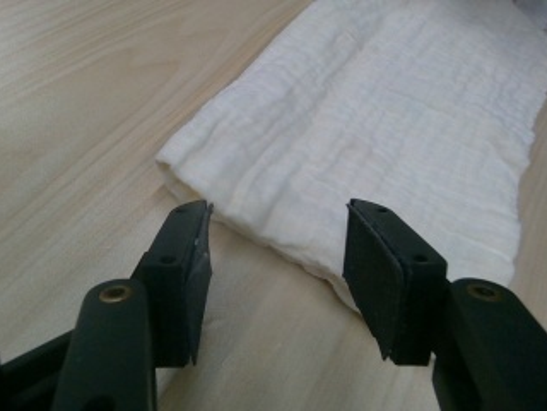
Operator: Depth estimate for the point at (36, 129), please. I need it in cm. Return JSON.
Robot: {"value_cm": 14.3}
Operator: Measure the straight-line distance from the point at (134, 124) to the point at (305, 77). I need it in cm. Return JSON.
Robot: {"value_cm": 8.3}
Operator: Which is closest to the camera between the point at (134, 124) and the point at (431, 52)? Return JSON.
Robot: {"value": "point at (134, 124)"}
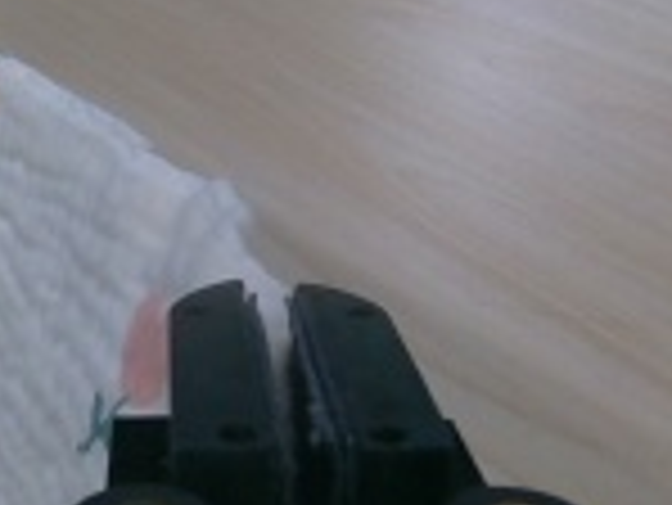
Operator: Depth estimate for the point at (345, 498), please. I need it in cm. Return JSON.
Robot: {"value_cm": 7.8}
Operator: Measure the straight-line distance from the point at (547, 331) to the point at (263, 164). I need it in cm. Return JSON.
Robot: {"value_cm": 11.2}
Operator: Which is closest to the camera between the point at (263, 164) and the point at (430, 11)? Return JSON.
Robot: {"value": "point at (263, 164)"}
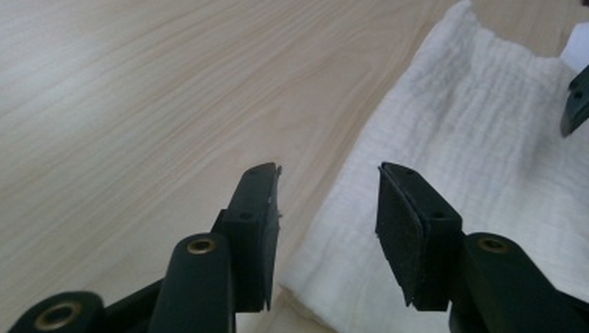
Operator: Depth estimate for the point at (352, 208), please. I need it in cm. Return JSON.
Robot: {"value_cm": 16.5}
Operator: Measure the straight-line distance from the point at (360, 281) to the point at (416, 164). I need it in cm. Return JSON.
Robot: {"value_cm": 7.9}
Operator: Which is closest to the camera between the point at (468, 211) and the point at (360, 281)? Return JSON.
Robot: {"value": "point at (360, 281)"}
